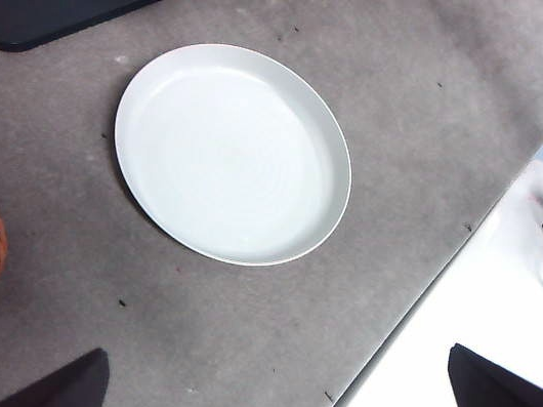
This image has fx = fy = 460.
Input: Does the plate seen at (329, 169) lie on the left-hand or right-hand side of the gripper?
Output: Right.
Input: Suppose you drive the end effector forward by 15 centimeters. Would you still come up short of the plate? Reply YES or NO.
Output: YES.
